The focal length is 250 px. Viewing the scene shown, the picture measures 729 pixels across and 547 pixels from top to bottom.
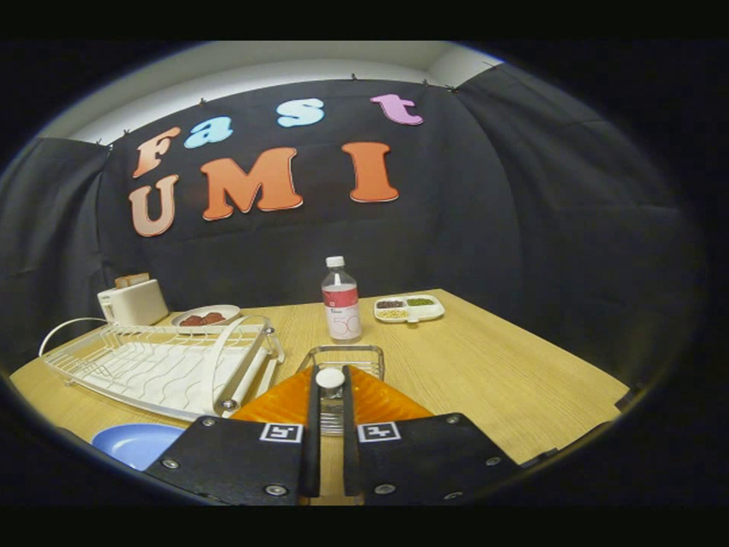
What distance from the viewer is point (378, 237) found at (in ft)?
2.325

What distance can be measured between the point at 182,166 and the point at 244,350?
2.414 feet

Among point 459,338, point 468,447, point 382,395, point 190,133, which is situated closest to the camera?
point 468,447

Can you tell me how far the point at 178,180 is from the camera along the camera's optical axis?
60.3 cm

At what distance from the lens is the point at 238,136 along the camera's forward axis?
0.612 metres

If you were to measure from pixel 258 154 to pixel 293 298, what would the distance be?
0.526 metres

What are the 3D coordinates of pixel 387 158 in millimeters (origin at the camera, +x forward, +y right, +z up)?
(683, 83, 400)

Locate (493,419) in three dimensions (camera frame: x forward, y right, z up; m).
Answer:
(0.200, 0.152, -0.177)

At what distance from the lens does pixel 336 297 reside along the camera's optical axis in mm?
394

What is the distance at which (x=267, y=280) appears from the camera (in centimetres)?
68.7

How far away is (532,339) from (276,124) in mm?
923

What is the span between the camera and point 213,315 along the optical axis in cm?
53.6

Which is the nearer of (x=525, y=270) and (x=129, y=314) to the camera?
(x=129, y=314)

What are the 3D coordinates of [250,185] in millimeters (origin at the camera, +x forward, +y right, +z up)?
(641, -328, 306)

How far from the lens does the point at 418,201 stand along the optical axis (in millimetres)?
710

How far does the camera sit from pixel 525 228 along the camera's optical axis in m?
0.703

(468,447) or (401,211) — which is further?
(401,211)

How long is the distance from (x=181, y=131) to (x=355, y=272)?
0.866 m

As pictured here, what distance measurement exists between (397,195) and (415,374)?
1.874ft

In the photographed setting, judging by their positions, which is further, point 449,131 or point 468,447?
point 449,131

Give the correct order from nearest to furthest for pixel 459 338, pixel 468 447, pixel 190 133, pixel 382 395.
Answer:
pixel 468 447, pixel 382 395, pixel 459 338, pixel 190 133

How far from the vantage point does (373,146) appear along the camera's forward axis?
2.199 feet

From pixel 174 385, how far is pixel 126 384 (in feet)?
0.340
